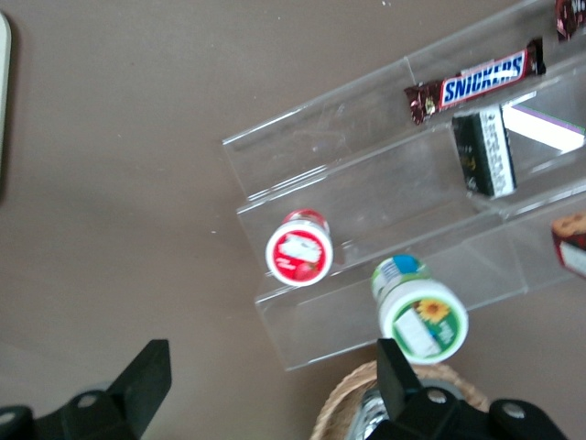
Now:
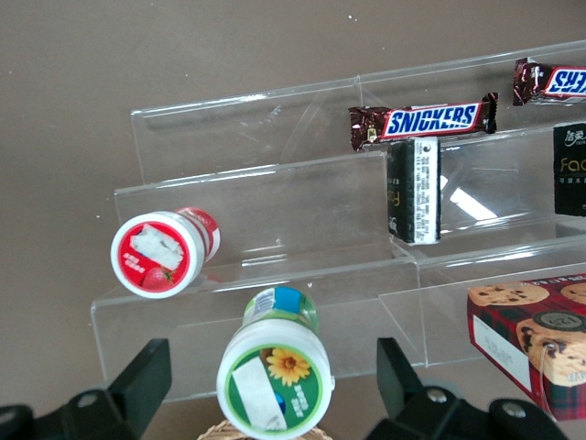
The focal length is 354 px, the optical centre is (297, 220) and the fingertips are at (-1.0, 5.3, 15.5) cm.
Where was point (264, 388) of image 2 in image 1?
[419, 328]
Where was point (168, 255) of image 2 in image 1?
[310, 252]
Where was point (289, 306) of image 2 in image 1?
[409, 269]
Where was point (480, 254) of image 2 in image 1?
[556, 192]
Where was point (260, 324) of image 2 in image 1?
[401, 286]
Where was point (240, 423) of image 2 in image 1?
[408, 354]
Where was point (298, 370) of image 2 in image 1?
[440, 312]
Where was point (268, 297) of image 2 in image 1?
[390, 266]
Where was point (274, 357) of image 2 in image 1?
[421, 306]
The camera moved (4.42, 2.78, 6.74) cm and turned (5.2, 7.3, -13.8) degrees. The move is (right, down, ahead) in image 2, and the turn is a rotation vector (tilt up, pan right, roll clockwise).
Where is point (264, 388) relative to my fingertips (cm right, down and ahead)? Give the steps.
Match in image 1: (419, 328)
Lens distortion: small
Without the rotation = (419, 328) rotated by (-5.2, -7.3, 13.8) degrees = (341, 381)
Parallax in x = 341 - 264 = 77 px
Pixels from centre = 341 - 297 = 44 px
Depth = (focal length × move right - pixels from centre × move ahead) / parallax = (354 × 4.42 - 44 × 6.74) / 77 = (1564.68 - 296.56) / 77 = 1268.12 / 77 = 16.5 cm
Right of the camera = (x - centre x) × depth / focal length = (264 - 297) × 16.5 / 354 = -1.5 cm
Down from the camera = (y - centre y) × depth / focal length = (388 - 220) × 16.5 / 354 = 7.8 cm
Offset = (right, down, depth) - fingertips = (-1.5, 7.8, 16.5) - (-1.0, 5.3, 15.5) = (-0.5, 2.5, 1.0) cm
Would the fingertips close on that exact spot? no
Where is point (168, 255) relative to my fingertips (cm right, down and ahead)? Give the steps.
Match in image 1: (310, 252)
Lens distortion: small
Without the rotation = (310, 252) rotated by (-5.2, -7.3, 13.8) degrees = (253, 281)
Parallax in x = 253 - 168 = 85 px
Pixels from centre = 253 - 297 = -44 px
Depth = (focal length × move right - pixels from centre × move ahead) / parallax = (354 × 4.42 - (-44) × 6.74) / 85 = (1564.68 - (-296.56)) / 85 = 1861.24 / 85 = 21.9 cm
Right of the camera = (x - centre x) × depth / focal length = (168 - 297) × 21.9 / 354 = -8.0 cm
Down from the camera = (y - centre y) × depth / focal length = (255 - 220) × 21.9 / 354 = 2.2 cm
Offset = (right, down, depth) - fingertips = (-8.0, 2.2, 21.9) - (-1.0, 5.3, 15.5) = (-7.0, -3.1, 6.4) cm
Would the fingertips close on that exact spot? no
